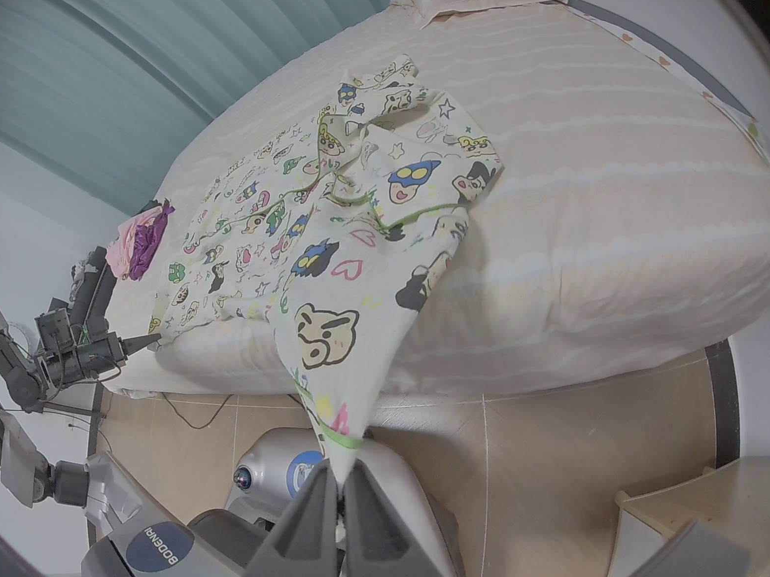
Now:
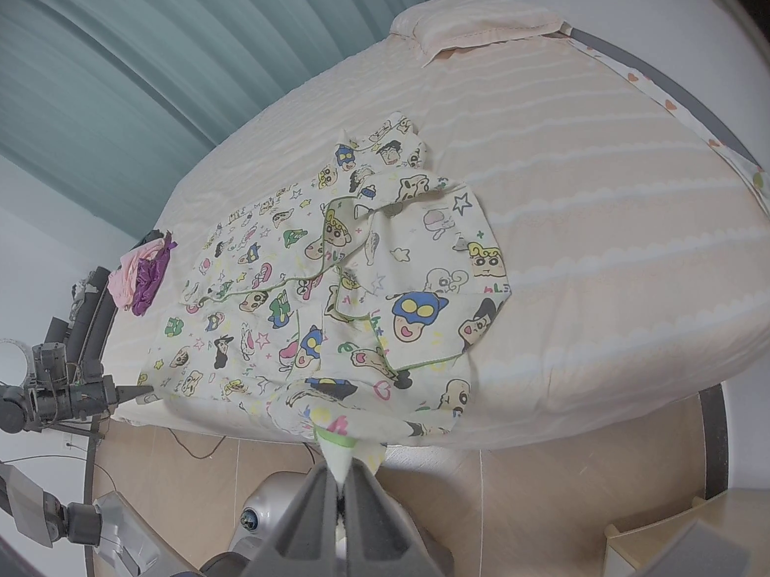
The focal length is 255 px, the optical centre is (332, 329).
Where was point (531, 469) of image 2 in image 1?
[538, 429]
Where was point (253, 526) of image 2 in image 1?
[246, 485]
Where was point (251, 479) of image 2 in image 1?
[247, 440]
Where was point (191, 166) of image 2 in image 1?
[189, 142]
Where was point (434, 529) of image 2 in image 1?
[437, 493]
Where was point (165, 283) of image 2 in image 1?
[163, 245]
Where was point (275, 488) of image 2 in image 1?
[270, 445]
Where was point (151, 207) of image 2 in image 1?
[149, 186]
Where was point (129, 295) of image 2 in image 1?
[127, 263]
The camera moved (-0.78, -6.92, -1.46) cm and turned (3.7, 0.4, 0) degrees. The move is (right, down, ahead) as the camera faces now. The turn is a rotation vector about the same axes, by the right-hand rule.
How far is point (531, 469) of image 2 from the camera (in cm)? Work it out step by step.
Match in image 1: (538, 429)
Lens distortion: too large to triangulate
Depth ≈ 41.9 cm
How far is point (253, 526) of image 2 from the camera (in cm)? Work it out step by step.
Match in image 1: (246, 485)
Lens distortion: too large to triangulate
Depth ≈ 41.7 cm
